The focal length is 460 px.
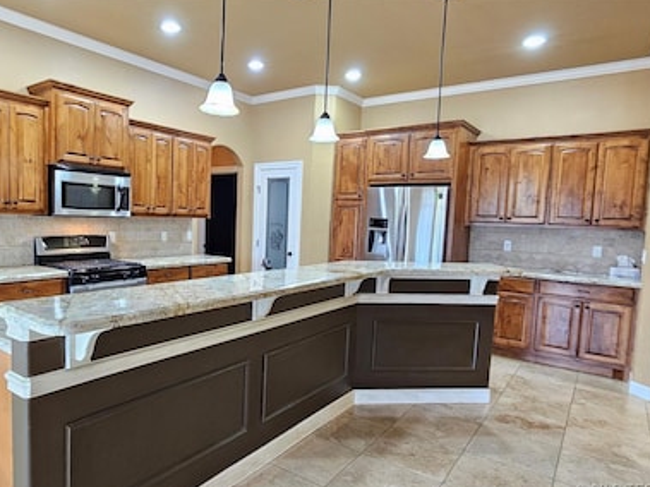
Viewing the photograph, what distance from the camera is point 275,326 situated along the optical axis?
2.52 m

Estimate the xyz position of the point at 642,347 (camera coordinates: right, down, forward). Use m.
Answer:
(2.55, 0.86, 4.33)

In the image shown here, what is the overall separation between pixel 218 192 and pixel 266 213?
1.22 metres

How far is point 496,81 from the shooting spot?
5556 millimetres

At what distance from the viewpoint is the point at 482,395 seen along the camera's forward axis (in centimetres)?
377

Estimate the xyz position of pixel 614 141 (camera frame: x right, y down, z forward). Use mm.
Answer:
(2606, -940, 4815)

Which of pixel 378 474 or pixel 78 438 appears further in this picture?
pixel 378 474

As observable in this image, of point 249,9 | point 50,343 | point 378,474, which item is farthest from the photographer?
point 249,9

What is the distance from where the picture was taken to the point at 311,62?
4.85m

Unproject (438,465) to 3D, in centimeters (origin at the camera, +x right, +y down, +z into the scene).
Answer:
(61, 125, 275)

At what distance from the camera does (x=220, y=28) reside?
389 centimetres

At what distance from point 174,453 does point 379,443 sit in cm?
142

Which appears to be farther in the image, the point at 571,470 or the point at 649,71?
the point at 649,71

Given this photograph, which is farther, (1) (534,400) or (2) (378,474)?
(1) (534,400)

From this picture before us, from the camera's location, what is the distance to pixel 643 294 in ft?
14.2

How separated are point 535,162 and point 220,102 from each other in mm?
3768

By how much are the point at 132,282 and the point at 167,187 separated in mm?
1211

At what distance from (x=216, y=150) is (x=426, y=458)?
4829 millimetres

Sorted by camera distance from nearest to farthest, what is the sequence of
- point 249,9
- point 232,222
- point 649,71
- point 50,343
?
point 50,343 → point 249,9 → point 649,71 → point 232,222

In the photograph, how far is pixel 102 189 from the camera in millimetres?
3891

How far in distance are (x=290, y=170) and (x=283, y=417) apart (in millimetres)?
3821

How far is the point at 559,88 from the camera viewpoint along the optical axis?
535 centimetres

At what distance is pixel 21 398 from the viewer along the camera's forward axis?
139 cm
